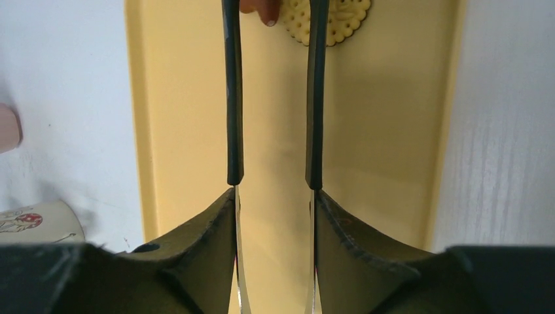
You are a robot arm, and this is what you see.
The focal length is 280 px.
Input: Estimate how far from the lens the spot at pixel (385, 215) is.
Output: Looks like 15.4 cm.
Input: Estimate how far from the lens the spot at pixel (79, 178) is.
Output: Looks like 32.2 cm.
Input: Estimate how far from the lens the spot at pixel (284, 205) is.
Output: Looks like 18.6 cm.
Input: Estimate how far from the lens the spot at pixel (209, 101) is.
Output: Looks like 20.3 cm.
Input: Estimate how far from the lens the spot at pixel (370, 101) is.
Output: Looks like 14.8 cm.
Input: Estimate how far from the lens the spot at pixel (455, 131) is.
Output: Looks like 13.2 cm.
